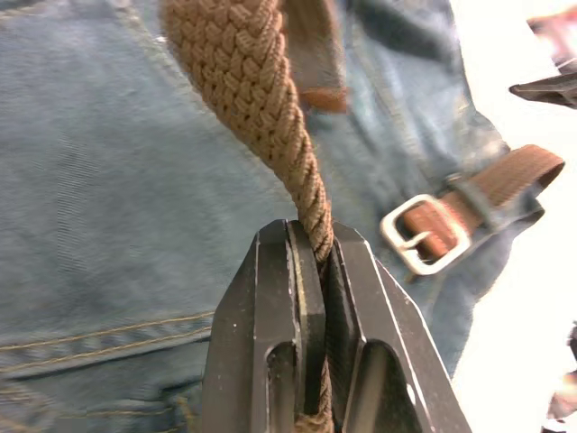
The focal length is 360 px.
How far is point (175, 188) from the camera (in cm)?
18.6
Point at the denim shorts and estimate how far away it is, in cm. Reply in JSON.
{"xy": [135, 203], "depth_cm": 17.5}
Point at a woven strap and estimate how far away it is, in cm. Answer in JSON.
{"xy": [529, 164], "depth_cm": 27.5}
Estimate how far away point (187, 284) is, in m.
0.169
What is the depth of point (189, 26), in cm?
6.9
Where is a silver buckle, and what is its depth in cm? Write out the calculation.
Location: (406, 247)
Endpoints: (402, 205), (448, 263)
Apparent size = sqrt((448 - 402)^2 + (263 - 205)^2) = 74 px
Actual size ≈ 4.7 cm
Distance from the camera = focal length * actual size / apparent size = 360 * 4.7 / 74 = 22.9 cm
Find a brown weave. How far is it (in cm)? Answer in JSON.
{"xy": [227, 42], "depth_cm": 6.7}
